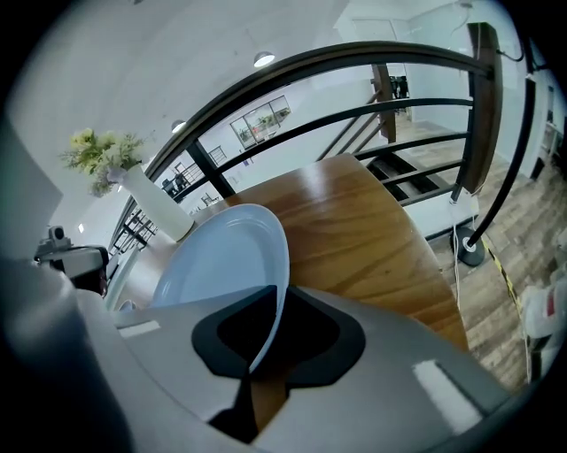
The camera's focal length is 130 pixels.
Q: What's the camera depth reading for the large plate at x=221, y=264? (Unit: metres)
A: 0.176
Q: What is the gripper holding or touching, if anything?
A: The gripper has the edge of a pale plate between its black fingers.
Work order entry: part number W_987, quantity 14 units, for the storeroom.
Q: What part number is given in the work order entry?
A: The part number given is W_987.
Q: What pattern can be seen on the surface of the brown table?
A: The brown table has a wood grain pattern.
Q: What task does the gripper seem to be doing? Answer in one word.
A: Grasping
Q: Camera distance of the point at x=388, y=249? (Unit: metres)
A: 0.109
Q: Based on this photo, what's the distance between the point at x=188, y=241 and the point at x=388, y=249? (Unit: metres)
A: 0.287
